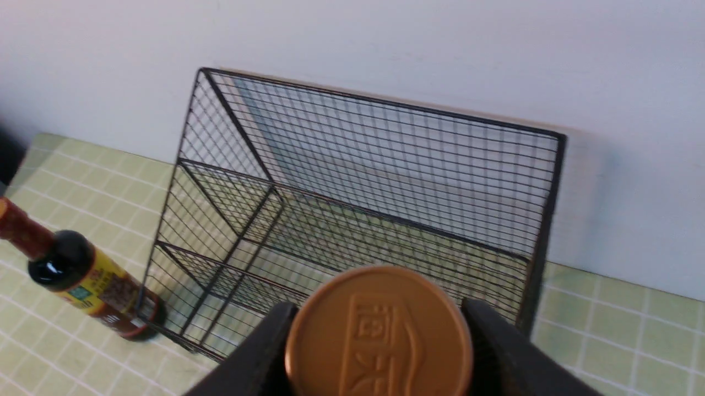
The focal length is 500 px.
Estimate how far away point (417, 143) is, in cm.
49.0
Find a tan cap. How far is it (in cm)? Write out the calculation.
Location: (378, 342)
Edge pixels: (291, 331), (468, 331)
Size in pixels = 468 - 291 = 177 px
True size ≈ 3.2 cm
Distance from the camera = focal length * true size / size in pixels = 500 * 3.2 / 177 = 9.0 cm
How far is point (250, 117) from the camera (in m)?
0.571
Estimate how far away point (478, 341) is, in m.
0.097
